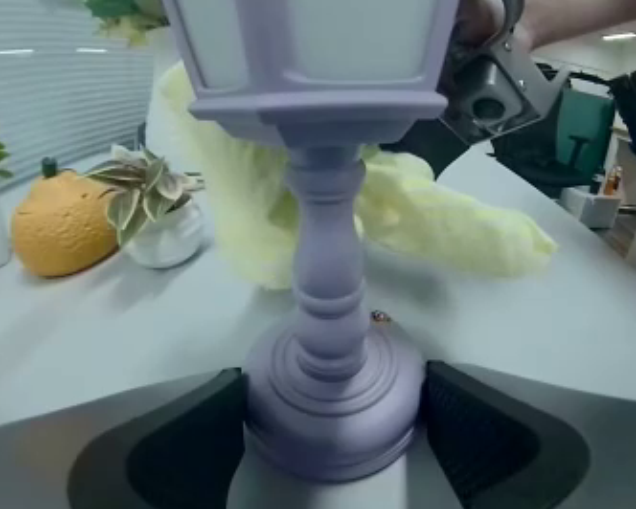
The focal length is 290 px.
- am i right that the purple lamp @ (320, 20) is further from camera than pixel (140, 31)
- no
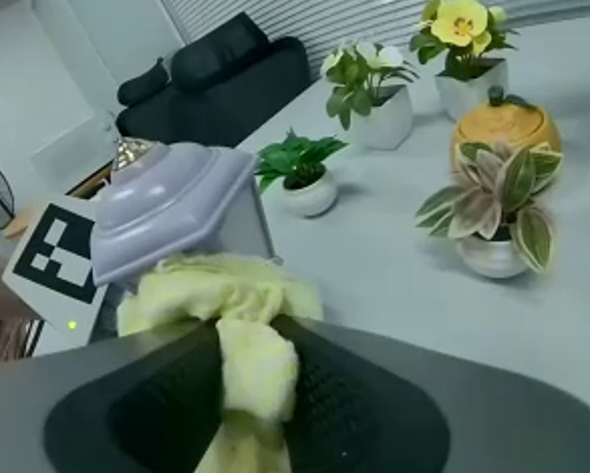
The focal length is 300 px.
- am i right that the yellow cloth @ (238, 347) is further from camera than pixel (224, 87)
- no
